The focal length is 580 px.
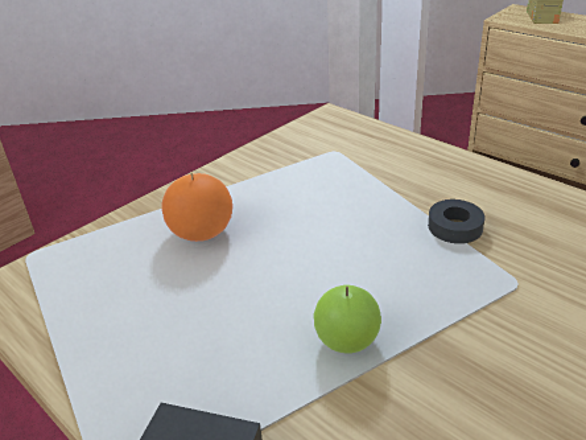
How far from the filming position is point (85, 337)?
1.948 feet

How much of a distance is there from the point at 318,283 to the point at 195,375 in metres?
0.166

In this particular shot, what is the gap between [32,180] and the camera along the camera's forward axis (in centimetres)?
250.4

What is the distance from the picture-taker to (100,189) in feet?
7.921

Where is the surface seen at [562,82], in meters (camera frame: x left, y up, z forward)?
(-0.783, 0.397, 1.629)

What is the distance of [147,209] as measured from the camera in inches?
30.66

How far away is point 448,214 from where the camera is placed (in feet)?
2.334

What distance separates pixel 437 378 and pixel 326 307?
0.120m

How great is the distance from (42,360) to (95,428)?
0.360 feet

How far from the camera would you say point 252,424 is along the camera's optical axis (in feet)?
1.531

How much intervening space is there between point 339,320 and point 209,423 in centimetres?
13.9

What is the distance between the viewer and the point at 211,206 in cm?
66.7

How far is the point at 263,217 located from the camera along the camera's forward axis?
0.744m

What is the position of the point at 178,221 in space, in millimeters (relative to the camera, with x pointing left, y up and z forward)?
(129, -1, 667)

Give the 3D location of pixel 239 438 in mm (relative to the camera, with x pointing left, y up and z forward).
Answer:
(41, -167, 458)

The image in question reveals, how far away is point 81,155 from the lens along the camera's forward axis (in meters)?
2.664
